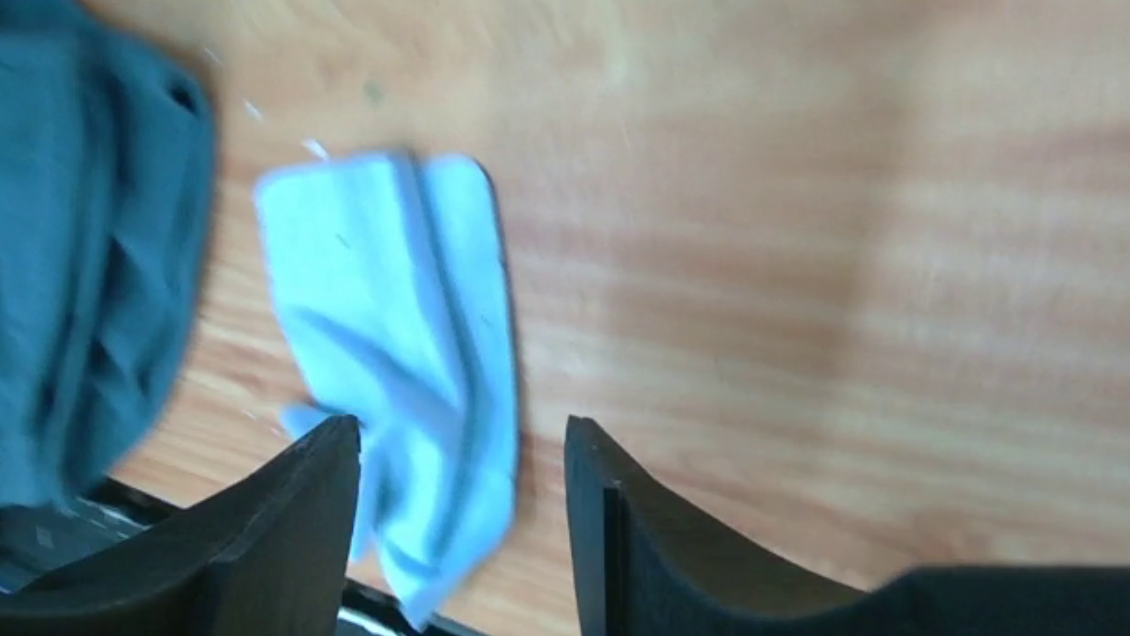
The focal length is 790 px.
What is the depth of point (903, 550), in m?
0.18
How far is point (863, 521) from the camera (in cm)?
18.6
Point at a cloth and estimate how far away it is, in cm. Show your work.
Location: (381, 244)
Edge pixels: (371, 154), (427, 620)
Span in the image = √((427 − 371)² + (620 − 154)²) = 469 px
Physical span ≈ 13.9 cm
Depth = focal length × physical span ÷ span in the image = 790 × 13.9 ÷ 469 = 23.4 cm
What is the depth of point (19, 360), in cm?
27.8
